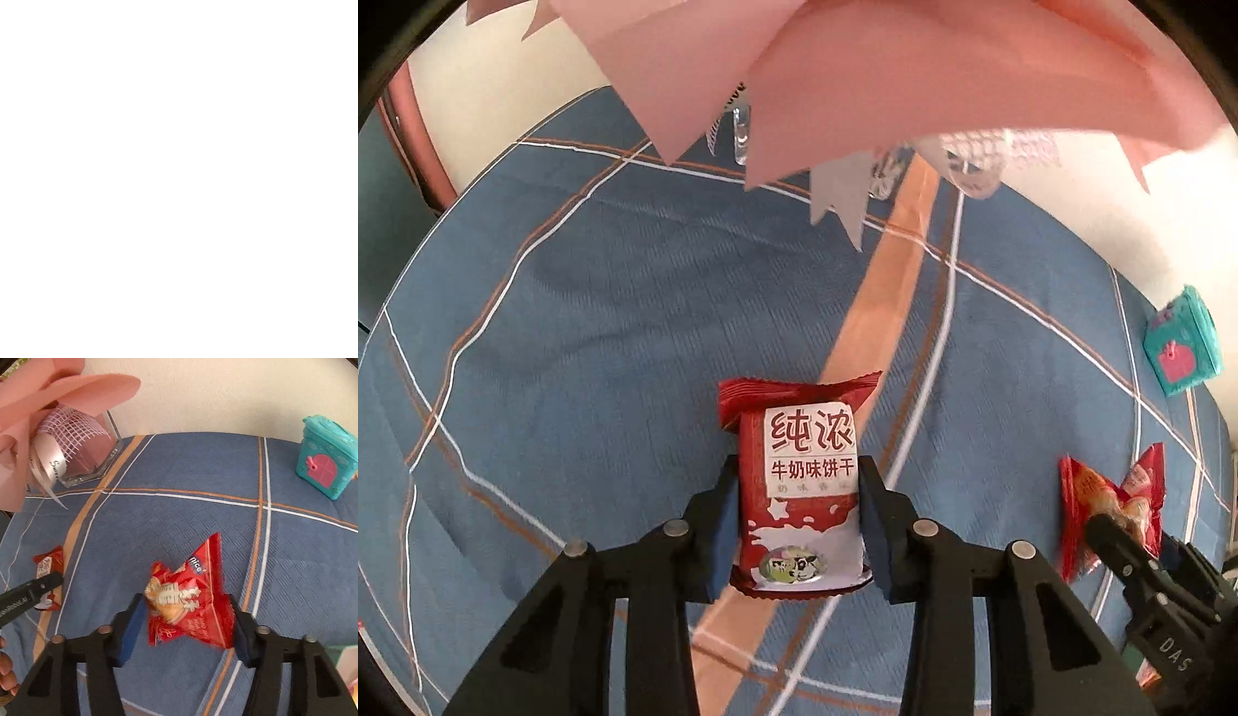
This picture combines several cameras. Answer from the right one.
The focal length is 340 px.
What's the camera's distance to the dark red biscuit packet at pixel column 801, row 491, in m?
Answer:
0.10 meters
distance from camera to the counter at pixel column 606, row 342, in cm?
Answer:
14 centimeters
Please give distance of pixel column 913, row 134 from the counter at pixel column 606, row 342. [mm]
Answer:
143 millimeters
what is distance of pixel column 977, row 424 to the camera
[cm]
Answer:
14 centimeters
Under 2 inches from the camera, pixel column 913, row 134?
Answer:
no
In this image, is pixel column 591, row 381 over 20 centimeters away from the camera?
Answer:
no
